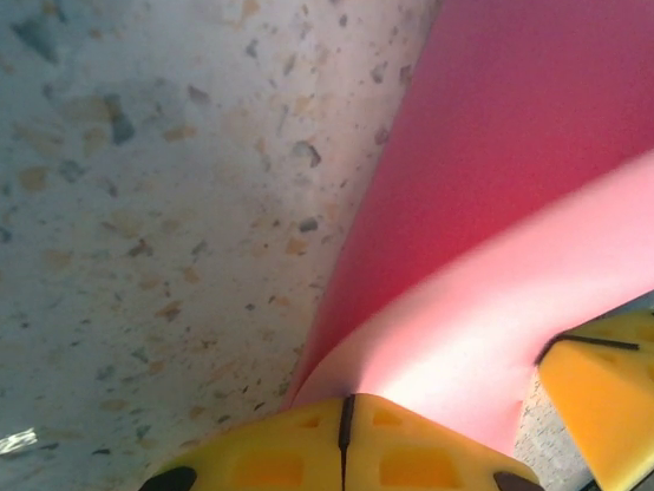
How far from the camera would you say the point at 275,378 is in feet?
0.250

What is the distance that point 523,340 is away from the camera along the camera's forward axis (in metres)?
0.120

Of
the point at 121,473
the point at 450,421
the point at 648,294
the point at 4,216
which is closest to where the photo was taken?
the point at 4,216

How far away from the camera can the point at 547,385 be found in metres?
0.136

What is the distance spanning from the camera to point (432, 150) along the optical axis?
0.206ft

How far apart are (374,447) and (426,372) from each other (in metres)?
0.036

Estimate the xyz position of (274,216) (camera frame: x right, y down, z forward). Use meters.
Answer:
(-0.007, -0.004, 0.059)

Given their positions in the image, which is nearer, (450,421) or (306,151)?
(306,151)

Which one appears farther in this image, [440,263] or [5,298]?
[440,263]

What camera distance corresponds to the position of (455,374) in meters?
0.110

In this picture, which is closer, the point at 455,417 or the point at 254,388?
the point at 254,388

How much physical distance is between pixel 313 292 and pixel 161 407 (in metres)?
0.027

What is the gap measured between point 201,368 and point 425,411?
0.223 feet

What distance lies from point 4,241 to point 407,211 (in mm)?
48

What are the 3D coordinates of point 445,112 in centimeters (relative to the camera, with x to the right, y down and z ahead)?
(1.6, -1.8, 6.1)

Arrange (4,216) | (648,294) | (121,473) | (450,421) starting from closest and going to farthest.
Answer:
(4,216)
(121,473)
(450,421)
(648,294)

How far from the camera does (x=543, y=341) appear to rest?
13.0cm

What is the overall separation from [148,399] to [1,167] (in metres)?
0.037

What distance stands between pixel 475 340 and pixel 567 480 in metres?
0.265

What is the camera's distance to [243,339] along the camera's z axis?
0.068m

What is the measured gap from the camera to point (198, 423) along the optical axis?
7.2 cm

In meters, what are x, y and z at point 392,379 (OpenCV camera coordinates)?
(0.014, 0.028, 0.094)

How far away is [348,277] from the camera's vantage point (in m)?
0.071
